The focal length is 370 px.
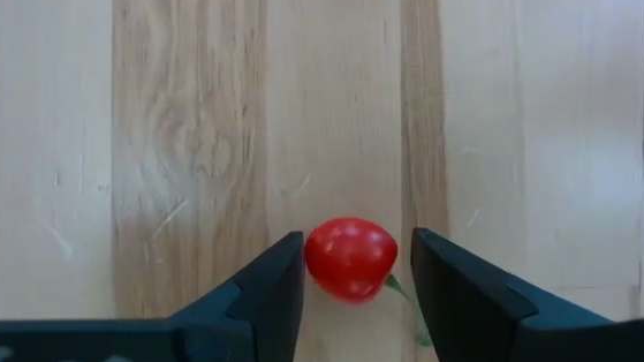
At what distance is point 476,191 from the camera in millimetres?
126

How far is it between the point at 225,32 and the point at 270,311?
0.089 metres

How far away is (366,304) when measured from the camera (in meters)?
0.121

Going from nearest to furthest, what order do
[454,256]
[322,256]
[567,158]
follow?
[454,256] < [322,256] < [567,158]

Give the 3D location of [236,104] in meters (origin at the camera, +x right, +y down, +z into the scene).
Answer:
(-0.027, -0.024, 0.117)

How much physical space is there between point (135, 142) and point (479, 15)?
0.395 ft

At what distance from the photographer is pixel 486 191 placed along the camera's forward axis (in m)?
0.126

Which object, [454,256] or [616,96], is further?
[616,96]

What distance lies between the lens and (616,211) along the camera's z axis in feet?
0.433

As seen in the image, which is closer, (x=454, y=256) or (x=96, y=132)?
(x=454, y=256)

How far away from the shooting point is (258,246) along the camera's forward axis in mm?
117

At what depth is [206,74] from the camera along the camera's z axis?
0.116 m

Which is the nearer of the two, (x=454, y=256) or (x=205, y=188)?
(x=454, y=256)

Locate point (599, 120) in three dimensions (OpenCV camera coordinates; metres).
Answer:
(0.099, -0.022, 0.132)

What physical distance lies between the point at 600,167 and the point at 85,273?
17.5cm

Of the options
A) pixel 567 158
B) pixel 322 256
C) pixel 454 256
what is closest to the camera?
pixel 454 256

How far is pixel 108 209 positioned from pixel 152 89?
0.039 m

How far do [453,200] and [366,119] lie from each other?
4.0 centimetres

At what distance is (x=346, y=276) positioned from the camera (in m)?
0.104

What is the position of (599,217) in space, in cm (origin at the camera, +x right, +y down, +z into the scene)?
(9.8, 1.3, 13.1)

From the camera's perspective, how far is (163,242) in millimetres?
114

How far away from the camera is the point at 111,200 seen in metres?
0.113
